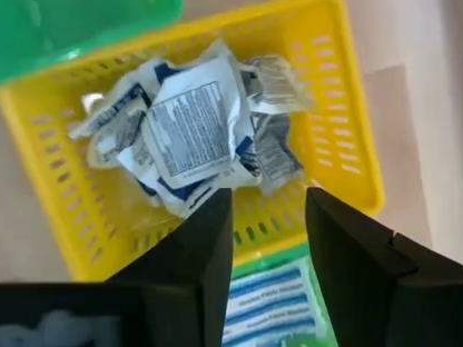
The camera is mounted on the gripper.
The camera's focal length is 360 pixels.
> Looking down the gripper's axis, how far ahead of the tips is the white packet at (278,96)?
Still 10.0 cm.
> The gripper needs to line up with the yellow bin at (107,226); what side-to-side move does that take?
I'd say 8.5 cm left.
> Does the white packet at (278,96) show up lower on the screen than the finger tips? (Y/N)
N.
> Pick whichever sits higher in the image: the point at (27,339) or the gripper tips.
In the image, the gripper tips appear higher than the point at (27,339).
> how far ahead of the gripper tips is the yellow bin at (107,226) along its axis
Around 7.4 cm to go.
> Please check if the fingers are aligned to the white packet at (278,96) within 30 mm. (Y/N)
Y
